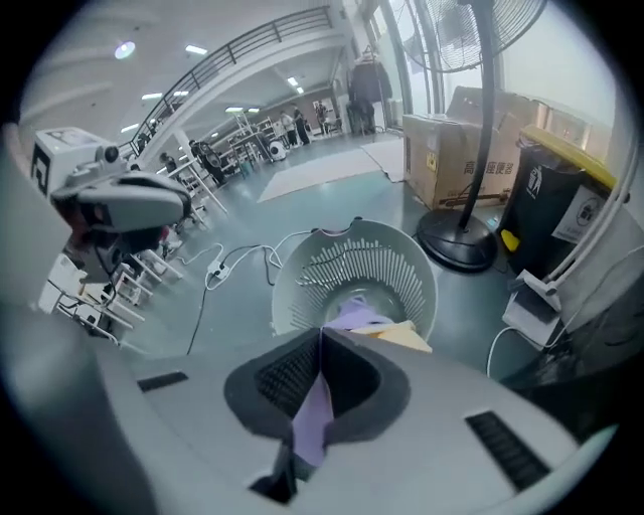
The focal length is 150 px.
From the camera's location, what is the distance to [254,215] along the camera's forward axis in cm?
132.5

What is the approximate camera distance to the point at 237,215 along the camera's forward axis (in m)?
1.468

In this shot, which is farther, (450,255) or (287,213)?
(287,213)

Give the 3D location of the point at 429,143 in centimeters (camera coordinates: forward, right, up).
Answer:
(54.4, 53.1, 54.8)

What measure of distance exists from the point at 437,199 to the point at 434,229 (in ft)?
0.686

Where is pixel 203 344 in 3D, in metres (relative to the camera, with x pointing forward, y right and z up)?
(0.585, -0.585, -0.448)

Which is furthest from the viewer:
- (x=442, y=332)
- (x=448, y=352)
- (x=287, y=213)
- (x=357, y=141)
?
(x=357, y=141)

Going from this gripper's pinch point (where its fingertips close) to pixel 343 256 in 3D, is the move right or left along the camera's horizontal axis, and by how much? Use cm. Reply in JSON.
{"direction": "right", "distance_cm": 7.6}

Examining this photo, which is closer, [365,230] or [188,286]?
[365,230]

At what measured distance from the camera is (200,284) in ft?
2.971

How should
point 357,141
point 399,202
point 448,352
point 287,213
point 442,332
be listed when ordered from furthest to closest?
point 357,141
point 287,213
point 399,202
point 442,332
point 448,352

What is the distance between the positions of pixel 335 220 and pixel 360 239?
0.532m

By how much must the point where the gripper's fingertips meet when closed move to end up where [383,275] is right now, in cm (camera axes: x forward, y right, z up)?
(30.1, 18.6, -0.2)

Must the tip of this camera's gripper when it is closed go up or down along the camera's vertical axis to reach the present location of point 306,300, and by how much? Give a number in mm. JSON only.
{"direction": "down", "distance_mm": 75}

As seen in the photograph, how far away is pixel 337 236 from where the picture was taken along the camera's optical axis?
420 mm

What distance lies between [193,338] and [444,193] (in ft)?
5.105

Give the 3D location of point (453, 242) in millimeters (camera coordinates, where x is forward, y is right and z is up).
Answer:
(538, 581, 55)

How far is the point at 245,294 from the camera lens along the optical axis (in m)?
0.731

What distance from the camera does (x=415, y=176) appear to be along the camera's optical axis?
832 mm

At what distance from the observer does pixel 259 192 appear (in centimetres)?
175.8

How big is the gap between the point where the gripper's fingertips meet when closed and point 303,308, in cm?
31.6

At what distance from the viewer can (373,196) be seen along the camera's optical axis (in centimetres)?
98.3

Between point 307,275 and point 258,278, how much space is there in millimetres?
468

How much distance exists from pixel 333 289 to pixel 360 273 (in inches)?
3.89

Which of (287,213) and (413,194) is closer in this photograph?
(413,194)

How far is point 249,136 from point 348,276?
3360 mm

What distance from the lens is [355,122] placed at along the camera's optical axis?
9.098 ft
